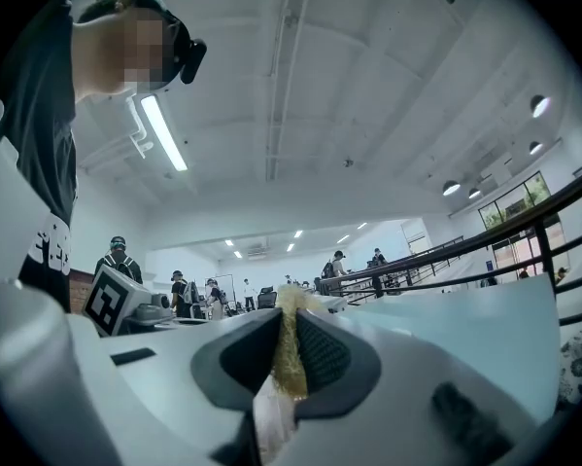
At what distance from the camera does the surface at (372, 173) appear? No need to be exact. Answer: Estimated at 149in.
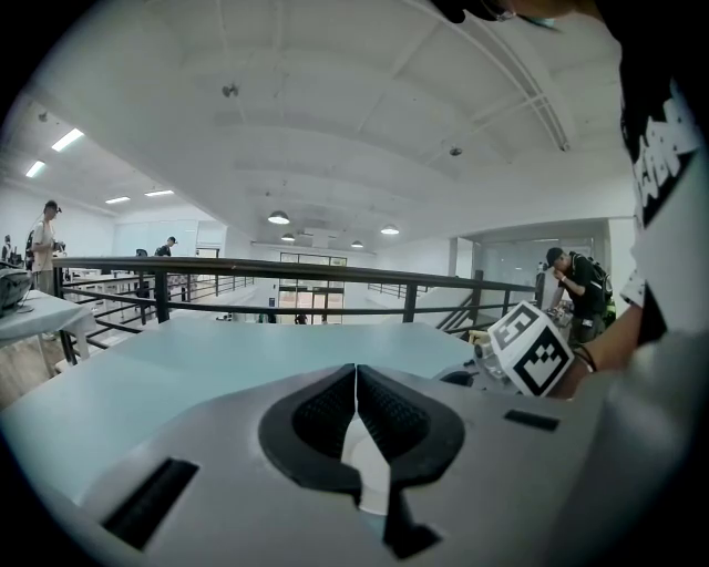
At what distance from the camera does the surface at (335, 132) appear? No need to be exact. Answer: Estimated at 97in.
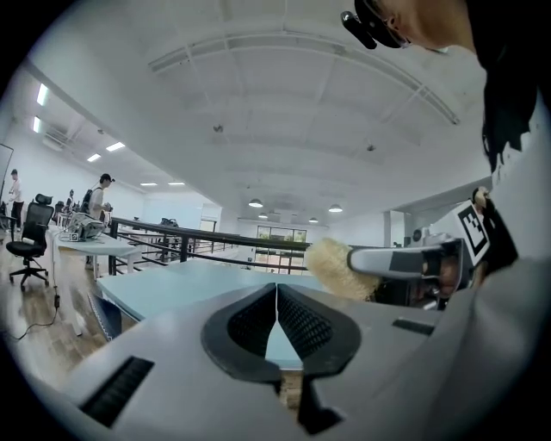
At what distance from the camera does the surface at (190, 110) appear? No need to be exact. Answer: Estimated at 81in.
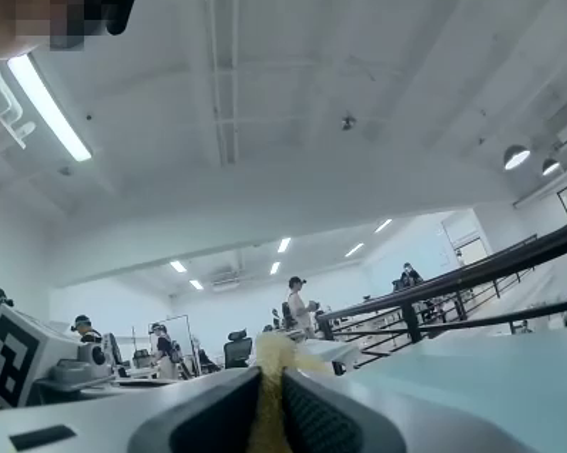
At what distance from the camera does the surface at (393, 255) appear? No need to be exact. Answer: Estimated at 199in.
